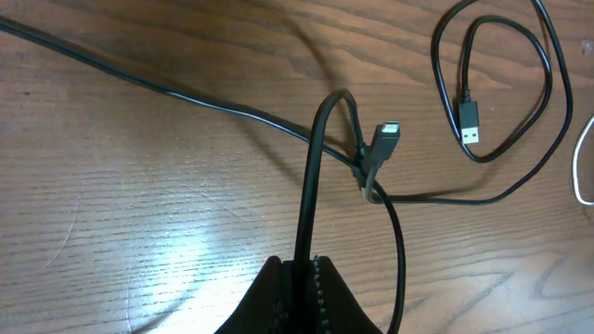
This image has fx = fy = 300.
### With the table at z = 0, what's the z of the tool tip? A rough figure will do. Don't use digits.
One hundred two millimetres

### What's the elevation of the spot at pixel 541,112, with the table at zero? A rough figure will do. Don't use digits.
Zero millimetres

